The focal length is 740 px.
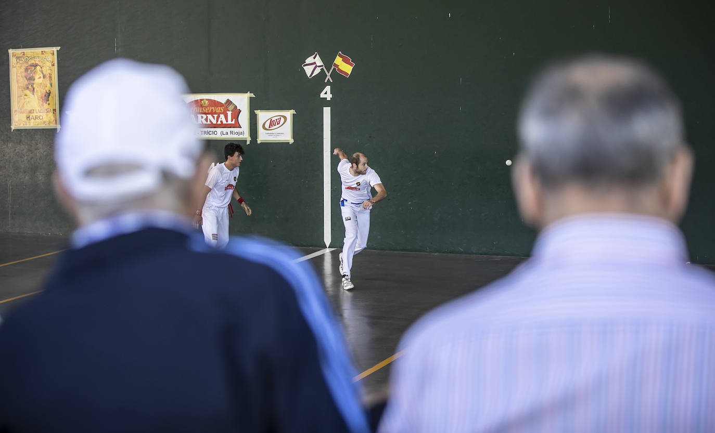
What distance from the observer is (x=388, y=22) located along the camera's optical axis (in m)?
11.5

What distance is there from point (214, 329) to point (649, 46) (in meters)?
10.6

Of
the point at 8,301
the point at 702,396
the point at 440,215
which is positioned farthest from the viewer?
the point at 440,215

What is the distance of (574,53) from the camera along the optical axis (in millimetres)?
10516

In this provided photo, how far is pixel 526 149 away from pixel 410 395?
391 mm

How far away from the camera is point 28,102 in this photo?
45.6ft

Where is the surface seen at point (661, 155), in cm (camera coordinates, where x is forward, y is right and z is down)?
(100, 41, -8)

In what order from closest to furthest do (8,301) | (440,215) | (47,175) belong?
(8,301) → (440,215) → (47,175)

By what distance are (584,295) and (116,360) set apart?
25.6 inches

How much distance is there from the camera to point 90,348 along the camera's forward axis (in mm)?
1053

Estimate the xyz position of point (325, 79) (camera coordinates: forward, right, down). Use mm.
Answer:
(11953, -515, -2204)

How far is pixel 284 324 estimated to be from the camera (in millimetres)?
1083

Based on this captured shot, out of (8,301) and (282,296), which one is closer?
(282,296)

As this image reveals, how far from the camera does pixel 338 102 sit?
11930 millimetres

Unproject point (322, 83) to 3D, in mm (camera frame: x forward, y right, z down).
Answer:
(11977, -558, -2141)

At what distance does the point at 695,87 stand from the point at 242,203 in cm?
648

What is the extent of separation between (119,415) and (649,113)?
0.84 m

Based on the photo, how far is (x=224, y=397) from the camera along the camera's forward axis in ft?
3.42

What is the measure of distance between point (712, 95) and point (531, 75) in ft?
8.06

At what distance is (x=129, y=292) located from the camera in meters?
1.07

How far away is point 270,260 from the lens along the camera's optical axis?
3.78 feet

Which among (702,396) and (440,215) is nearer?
(702,396)

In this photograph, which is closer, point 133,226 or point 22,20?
point 133,226
